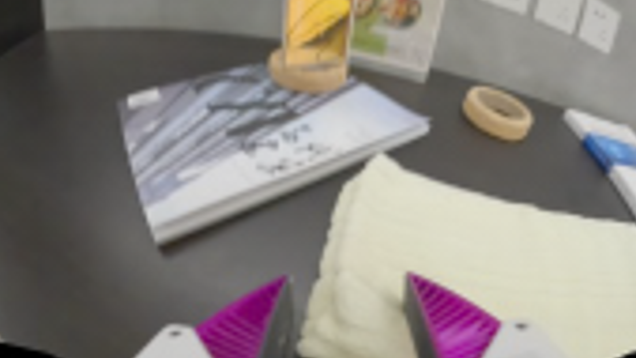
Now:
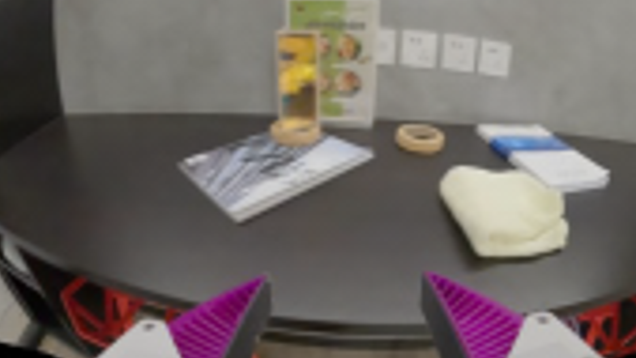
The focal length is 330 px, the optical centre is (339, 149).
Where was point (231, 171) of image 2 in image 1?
[182, 127]
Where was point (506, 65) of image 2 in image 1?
[610, 39]
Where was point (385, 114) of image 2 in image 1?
[445, 66]
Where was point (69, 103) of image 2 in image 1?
[50, 17]
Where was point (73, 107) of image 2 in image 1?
[54, 21]
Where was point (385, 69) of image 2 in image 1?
[457, 1]
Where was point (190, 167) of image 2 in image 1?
[128, 112]
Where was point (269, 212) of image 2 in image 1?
[216, 229]
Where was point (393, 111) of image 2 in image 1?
[457, 62]
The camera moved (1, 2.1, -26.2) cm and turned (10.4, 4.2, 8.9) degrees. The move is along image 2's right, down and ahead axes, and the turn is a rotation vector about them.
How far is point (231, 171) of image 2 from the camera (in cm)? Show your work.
In image 1: (182, 127)
Lens distortion: too large to triangulate
Depth by eye ≈ 56.0 cm
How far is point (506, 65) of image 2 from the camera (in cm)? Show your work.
In image 1: (610, 39)
Lens distortion: too large to triangulate
Depth by eye ≈ 76.3 cm
